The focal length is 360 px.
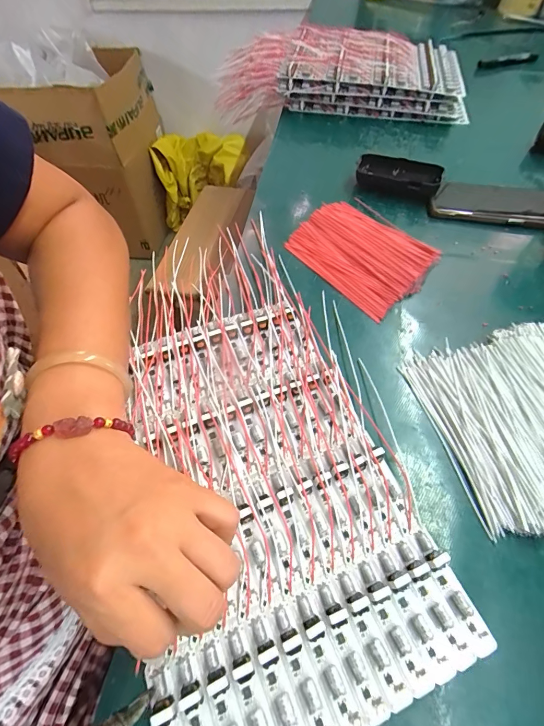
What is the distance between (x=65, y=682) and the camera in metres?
0.260

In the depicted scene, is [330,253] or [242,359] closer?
[242,359]

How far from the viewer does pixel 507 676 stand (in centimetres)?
20.7

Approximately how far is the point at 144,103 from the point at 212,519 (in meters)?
1.544

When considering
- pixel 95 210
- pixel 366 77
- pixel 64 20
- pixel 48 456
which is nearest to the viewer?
pixel 48 456

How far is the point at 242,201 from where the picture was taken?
76.8 cm

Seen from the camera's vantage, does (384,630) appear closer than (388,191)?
Yes

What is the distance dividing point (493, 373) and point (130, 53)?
1.469 meters

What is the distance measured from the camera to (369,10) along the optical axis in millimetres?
921

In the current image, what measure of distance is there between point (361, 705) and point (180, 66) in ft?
5.002

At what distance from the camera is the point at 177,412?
0.293 meters

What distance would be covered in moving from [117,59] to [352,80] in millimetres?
993

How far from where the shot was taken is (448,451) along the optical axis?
0.928 ft

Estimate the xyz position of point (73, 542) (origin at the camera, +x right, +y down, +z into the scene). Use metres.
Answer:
(-0.088, 0.079, 0.159)

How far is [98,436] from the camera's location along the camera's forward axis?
19.9 cm

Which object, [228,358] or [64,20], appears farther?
[64,20]

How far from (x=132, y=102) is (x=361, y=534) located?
1445mm

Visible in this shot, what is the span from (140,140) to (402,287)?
1.197m

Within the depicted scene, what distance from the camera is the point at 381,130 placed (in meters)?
0.568

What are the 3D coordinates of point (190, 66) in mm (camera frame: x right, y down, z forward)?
(-258, -938, 1132)

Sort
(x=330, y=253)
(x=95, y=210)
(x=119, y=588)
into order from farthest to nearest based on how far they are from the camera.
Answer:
(x=330, y=253) > (x=95, y=210) > (x=119, y=588)

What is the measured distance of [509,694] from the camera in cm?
20.4

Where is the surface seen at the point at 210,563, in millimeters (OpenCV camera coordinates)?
(-30, 98, 174)
